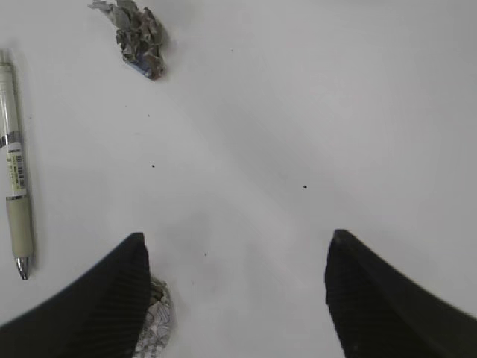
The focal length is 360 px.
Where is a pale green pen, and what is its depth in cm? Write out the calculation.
Position in the image: (14, 167)
Opposite edges: (3, 49), (26, 279)
Size in the image = sqrt((26 - 3)^2 + (279 - 49)^2) = 231 px
Real size: about 14.8 cm
Depth = focal length * real size / size in the image = 360 * 14.8 / 231 = 23.1 cm
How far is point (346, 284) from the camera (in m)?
0.101
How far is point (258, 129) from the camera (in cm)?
24.2
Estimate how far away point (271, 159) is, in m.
0.244
